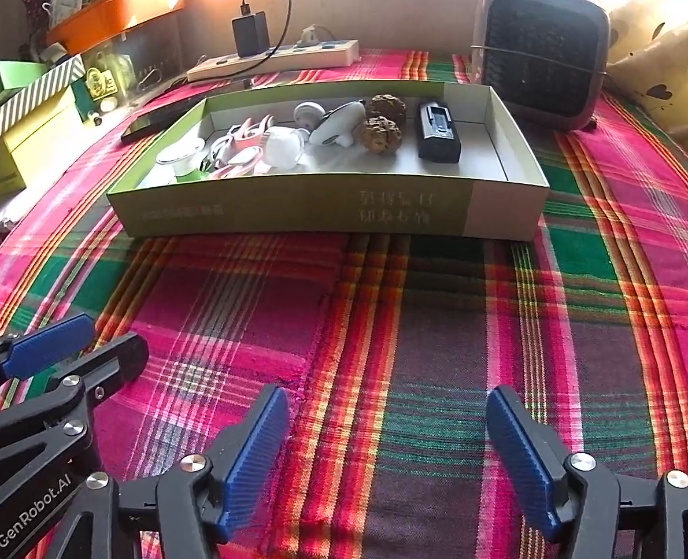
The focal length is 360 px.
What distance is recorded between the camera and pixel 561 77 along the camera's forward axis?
0.22 m

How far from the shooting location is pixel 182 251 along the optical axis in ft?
0.62

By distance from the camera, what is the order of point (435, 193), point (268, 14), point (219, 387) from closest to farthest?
point (219, 387), point (435, 193), point (268, 14)

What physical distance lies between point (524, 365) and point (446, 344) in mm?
33

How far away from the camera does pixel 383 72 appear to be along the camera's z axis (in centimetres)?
38.0

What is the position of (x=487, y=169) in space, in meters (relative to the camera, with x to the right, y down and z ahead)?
(0.091, -0.073, 0.210)

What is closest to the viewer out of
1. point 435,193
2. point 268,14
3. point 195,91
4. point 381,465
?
point 381,465

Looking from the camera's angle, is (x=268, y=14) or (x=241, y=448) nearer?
(x=241, y=448)

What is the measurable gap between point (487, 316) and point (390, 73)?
35.5 cm

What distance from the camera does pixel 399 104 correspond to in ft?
0.76

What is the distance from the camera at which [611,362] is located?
0.381 feet

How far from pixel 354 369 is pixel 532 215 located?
11.0cm

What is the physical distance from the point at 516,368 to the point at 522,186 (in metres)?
0.08

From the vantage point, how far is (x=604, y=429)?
0.324 ft

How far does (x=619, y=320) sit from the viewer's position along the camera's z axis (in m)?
0.13

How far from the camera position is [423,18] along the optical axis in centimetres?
45.0

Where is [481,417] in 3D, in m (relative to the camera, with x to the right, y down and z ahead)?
(0.048, 0.049, 0.112)

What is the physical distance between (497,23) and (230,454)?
0.33m

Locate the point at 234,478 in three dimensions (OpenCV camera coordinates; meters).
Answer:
(-0.026, 0.044, 0.068)

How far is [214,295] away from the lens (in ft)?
0.54

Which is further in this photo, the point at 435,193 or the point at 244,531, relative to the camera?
the point at 435,193

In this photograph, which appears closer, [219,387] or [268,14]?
[219,387]

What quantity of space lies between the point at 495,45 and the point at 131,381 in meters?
0.34
